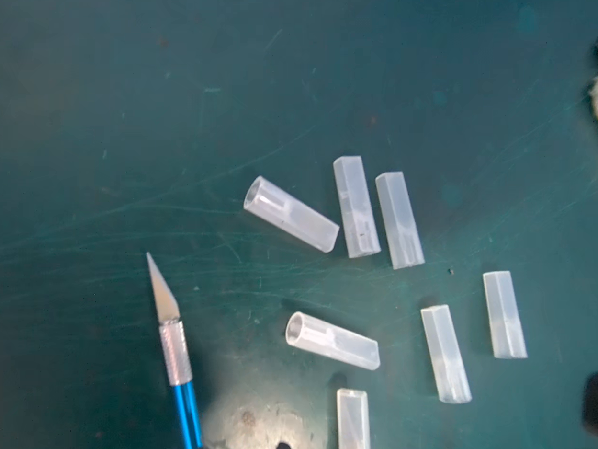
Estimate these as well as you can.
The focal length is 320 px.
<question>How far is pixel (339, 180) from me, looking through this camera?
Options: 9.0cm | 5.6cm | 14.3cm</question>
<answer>14.3cm</answer>
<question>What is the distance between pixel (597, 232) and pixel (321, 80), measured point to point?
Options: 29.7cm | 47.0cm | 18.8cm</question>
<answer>18.8cm</answer>
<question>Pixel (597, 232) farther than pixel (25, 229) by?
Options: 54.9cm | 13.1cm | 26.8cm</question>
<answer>13.1cm</answer>
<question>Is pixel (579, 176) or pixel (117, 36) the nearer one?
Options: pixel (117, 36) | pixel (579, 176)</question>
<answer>pixel (117, 36)</answer>
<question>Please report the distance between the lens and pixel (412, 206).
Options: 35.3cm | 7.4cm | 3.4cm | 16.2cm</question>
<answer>16.2cm</answer>
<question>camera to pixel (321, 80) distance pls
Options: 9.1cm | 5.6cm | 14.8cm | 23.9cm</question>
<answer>14.8cm</answer>
